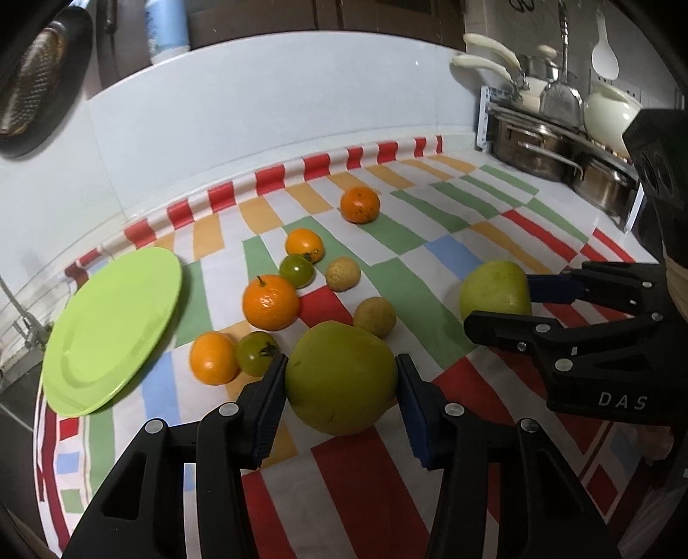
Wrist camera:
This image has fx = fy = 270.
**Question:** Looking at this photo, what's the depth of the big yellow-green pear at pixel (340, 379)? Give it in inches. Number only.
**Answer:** 3.6

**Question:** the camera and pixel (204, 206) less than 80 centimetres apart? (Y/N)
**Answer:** Y

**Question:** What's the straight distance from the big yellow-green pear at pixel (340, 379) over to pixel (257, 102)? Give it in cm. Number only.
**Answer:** 37.4

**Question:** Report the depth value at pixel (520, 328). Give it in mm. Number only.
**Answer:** 100

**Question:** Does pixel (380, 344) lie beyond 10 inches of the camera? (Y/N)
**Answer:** N

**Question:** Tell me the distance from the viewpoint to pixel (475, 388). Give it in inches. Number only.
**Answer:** 5.5

